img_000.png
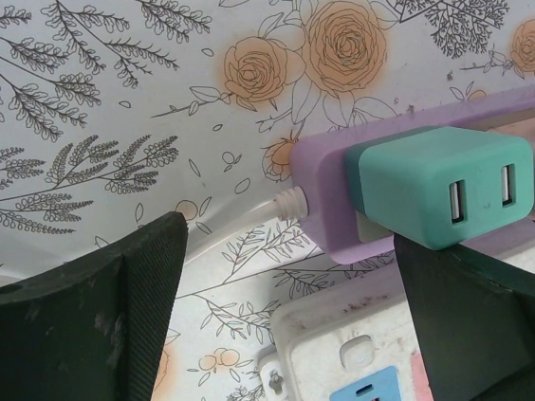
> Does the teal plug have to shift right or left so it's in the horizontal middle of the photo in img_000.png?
left
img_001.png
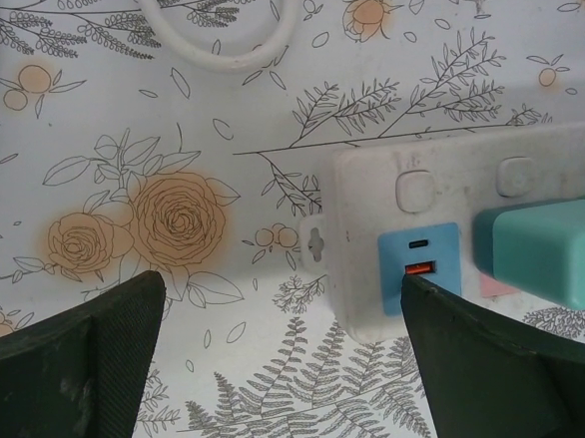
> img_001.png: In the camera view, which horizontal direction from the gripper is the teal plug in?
right
